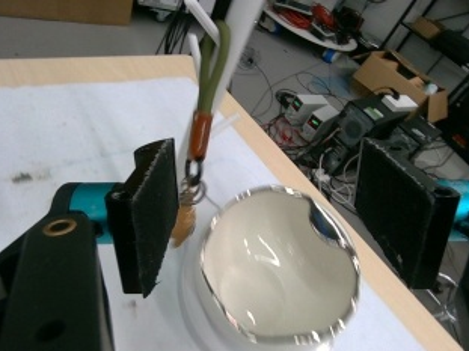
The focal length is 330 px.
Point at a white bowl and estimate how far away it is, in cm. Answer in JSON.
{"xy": [279, 264], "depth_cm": 32.5}
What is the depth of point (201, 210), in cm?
35.8
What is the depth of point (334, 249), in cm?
27.3
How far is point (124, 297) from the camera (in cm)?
28.0
